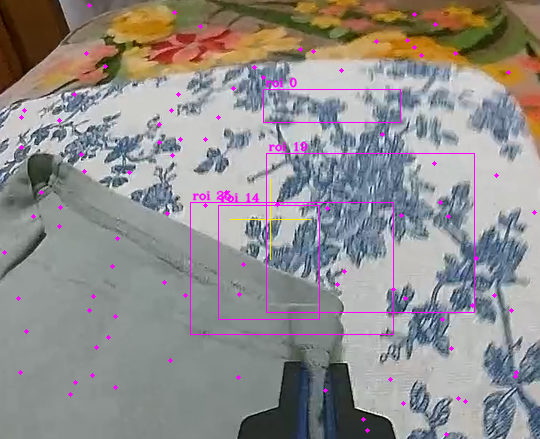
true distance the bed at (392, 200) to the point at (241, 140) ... 90 mm
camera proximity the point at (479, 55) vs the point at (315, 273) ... the point at (315, 273)
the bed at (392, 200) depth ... 197 mm
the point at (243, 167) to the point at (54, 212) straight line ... 94 mm
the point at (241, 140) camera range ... 246 mm
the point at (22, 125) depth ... 308 mm
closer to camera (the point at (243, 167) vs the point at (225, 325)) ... the point at (225, 325)
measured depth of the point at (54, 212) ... 206 mm
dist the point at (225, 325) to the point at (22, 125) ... 257 mm
